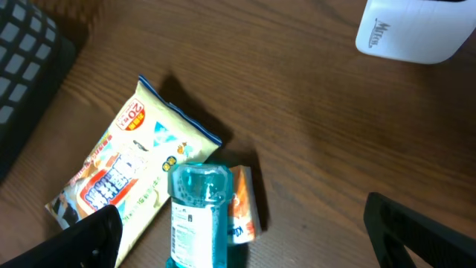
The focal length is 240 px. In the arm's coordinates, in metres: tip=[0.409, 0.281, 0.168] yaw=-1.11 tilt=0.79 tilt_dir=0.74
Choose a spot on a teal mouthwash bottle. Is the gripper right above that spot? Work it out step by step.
Teal mouthwash bottle: at (201, 182)
Spot straight below the gripper: (281, 217)
Gap right in the image ≈ -0.068 m
Gap up in the image ≈ 0.032 m
Image right, in the arm's axes = (cos(yaw), sin(yaw)) = (cos(-1.11), sin(-1.11)) = (0.445, -0.896)
Image up, in the arm's axes = (-sin(yaw), cos(yaw)) = (0.896, 0.445)
Move = gap right × image right + gap up × image up = -0.068 × (0.445, -0.896) + 0.032 × (0.896, 0.445) = (-0.002, 0.075) m
Goal = tip + move = (0.409, 0.281) + (-0.002, 0.075) = (0.407, 0.356) m
Length of the move = √((-0.002)² + 0.075²) = 0.075 m
Lined up (within 0.02 m)? 0.075 ≥ 0.02, so no
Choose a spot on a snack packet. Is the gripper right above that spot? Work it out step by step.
Snack packet: at (154, 138)
Spot straight below the gripper: (281, 217)
Gap right in the image ≈ -0.134 m
Gap up in the image ≈ 0.085 m
Image right, in the arm's axes = (cos(yaw), sin(yaw)) = (cos(-1.11), sin(-1.11)) = (0.445, -0.896)
Image up, in the arm's axes = (-sin(yaw), cos(yaw)) = (0.896, 0.445)
Move = gap right × image right + gap up × image up = -0.134 × (0.445, -0.896) + 0.085 × (0.896, 0.445) = (0.017, 0.158) m
Goal = tip + move = (0.409, 0.281) + (0.017, 0.158) = (0.426, 0.439) m
Length of the move = √(0.017² + 0.158²) = 0.159 m
Lined up (within 0.02 m)? 0.159 ≥ 0.02, so no
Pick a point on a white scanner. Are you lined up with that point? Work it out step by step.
White scanner: at (415, 30)
Spot straight below the gripper: (281, 217)
Gap right in the image ≈ 0.136 m
Gap up in the image ≈ 0.161 m
Image right, in the arm's axes = (cos(yaw), sin(yaw)) = (cos(-1.11), sin(-1.11)) = (0.445, -0.896)
Image up, in the arm's axes = (-sin(yaw), cos(yaw)) = (0.896, 0.445)
Move = gap right × image right + gap up × image up = 0.136 × (0.445, -0.896) + 0.161 × (0.896, 0.445) = (0.205, -0.050) m
Goal = tip + move = (0.409, 0.281) + (0.205, -0.050) = (0.614, 0.231) m
Length of the move = √(0.205² + (-0.050)²) = 0.211 m
Lined up (within 0.02 m)? 0.211 ≥ 0.02, so no
